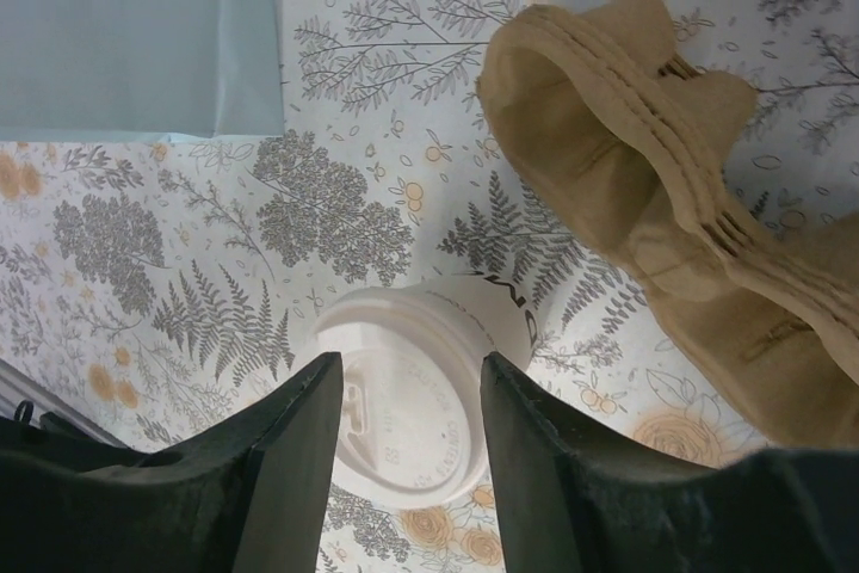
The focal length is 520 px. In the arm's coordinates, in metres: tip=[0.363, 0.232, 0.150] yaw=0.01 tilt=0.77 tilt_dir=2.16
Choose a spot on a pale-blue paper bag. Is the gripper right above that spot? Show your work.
Pale-blue paper bag: pixel (30, 71)
Going straight down, the gripper lands at: (456, 324)
Error right in the picture ≈ -0.181 m
Error up in the picture ≈ 0.093 m
Picture right, in the arm's axes = (cos(yaw), sin(yaw)) = (cos(0.01), sin(0.01)) = (1.000, 0.010)
Picture up, in the arm's axes = (-sin(yaw), cos(yaw)) = (-0.010, 1.000)
Move = error right × picture right + error up × picture up = -0.181 × (1.000, 0.010) + 0.093 × (-0.010, 1.000) = (-0.182, 0.091) m
New position = tip + move = (0.363, 0.232) + (-0.182, 0.091) = (0.181, 0.323) m
Length of the move = √((-0.182)² + 0.091²) = 0.203 m
Lined up (within 0.02 m)? 0.203 ≥ 0.02, so no
